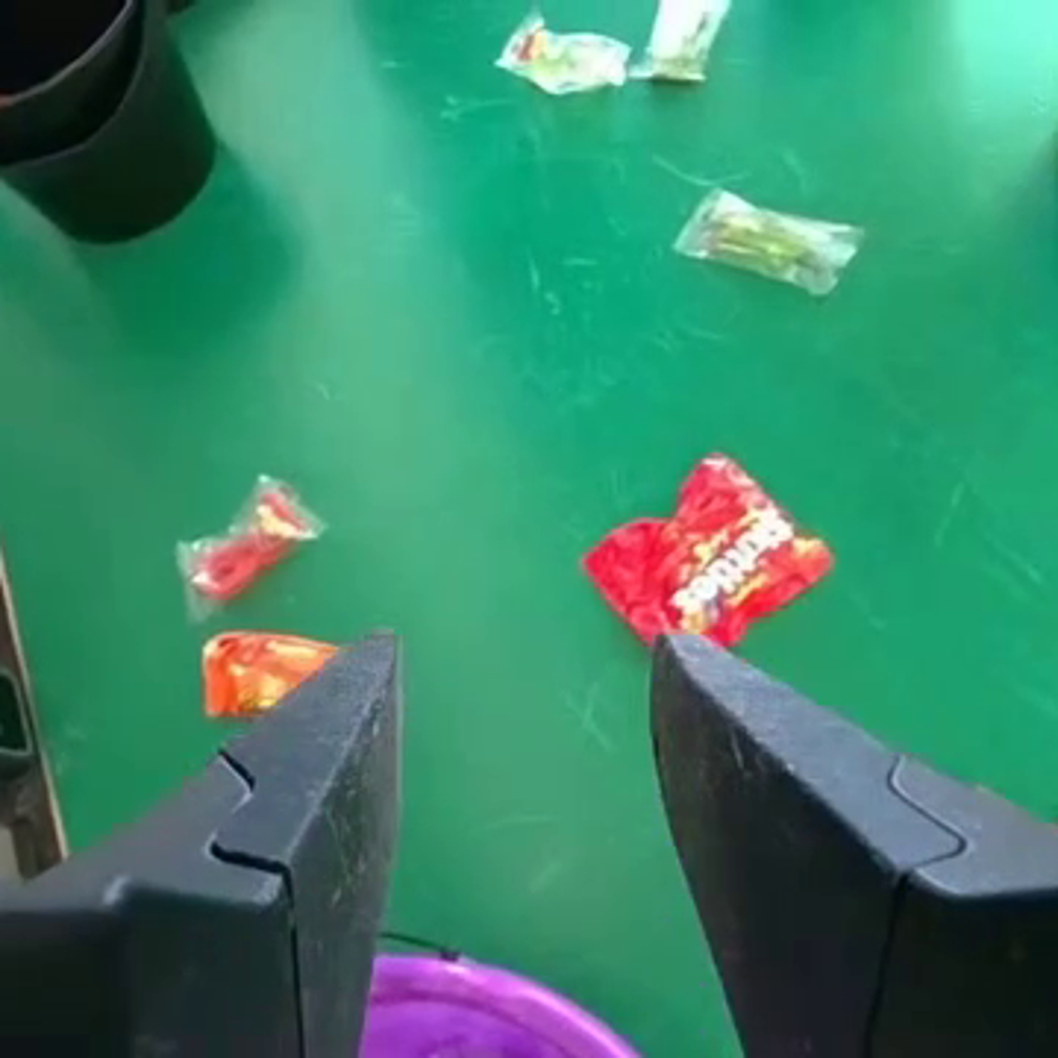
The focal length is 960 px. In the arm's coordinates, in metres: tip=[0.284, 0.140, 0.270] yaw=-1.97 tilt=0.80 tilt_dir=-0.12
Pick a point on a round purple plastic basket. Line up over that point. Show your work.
Round purple plastic basket: at (518, 1018)
Going straight down, the gripper lands at: (688, 855)
Offset right in the image ≈ -0.036 m
Offset up in the image ≈ -0.046 m
Image right, in the arm's axes = (cos(yaw), sin(yaw)) = (cos(-1.97), sin(-1.97)) = (-0.389, -0.921)
Image up, in the arm's axes = (-sin(yaw), cos(yaw)) = (0.921, -0.389)
Move = offset right * image right + offset up * image up = -0.036 * (-0.389, -0.921) + (-0.046) * (0.921, -0.389) = (-0.028, 0.051) m
Target = tip + move = (0.284, 0.140) + (-0.028, 0.051) = (0.256, 0.191) m
Length of the move = sqrt((-0.028)^2 + 0.051^2) = 0.058 m
Lined up already (within 0.02 m)? 0.058 >= 0.02, so no
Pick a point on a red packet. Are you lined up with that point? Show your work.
Red packet: at (260, 662)
Going straight down, the gripper lands at: (688, 855)
Offset right in the image ≈ -0.172 m
Offset up in the image ≈ 0.078 m
Image right, in the arm's axes = (cos(yaw), sin(yaw)) = (cos(-1.97), sin(-1.97)) = (-0.389, -0.921)
Image up, in the arm's axes = (-sin(yaw), cos(yaw)) = (0.921, -0.389)
Move = offset right * image right + offset up * image up = -0.172 * (-0.389, -0.921) + 0.078 * (0.921, -0.389) = (0.139, 0.128) m
Target = tip + move = (0.284, 0.140) + (0.139, 0.128) = (0.423, 0.268) m
Length of the move = sqrt(0.139^2 + 0.128^2) = 0.189 m
Lined up (within 0.02 m)? 0.189 >= 0.02, so no
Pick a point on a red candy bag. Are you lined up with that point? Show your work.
Red candy bag: at (695, 571)
Going straight down, the gripper lands at: (688, 855)
Offset right in the image ≈ 0.012 m
Offset up in the image ≈ 0.108 m
Image right, in the arm's axes = (cos(yaw), sin(yaw)) = (cos(-1.97), sin(-1.97)) = (-0.389, -0.921)
Image up, in the arm's axes = (-sin(yaw), cos(yaw)) = (0.921, -0.389)
Move = offset right * image right + offset up * image up = 0.012 * (-0.389, -0.921) + 0.108 * (0.921, -0.389) = (0.095, -0.053) m
Target = tip + move = (0.284, 0.140) + (0.095, -0.053) = (0.379, 0.087) m
Length of the move = sqrt(0.095^2 + (-0.053)^2) = 0.109 m
Lined up (within 0.02 m)? 0.109 >= 0.02, so no
